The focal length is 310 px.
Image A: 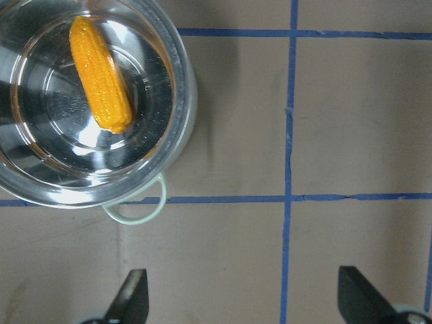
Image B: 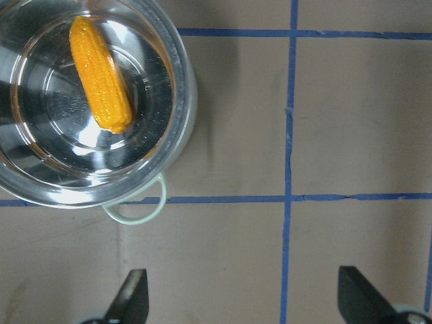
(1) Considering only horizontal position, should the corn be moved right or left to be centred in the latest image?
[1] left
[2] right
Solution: 2
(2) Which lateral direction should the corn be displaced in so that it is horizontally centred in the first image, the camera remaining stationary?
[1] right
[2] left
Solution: 1
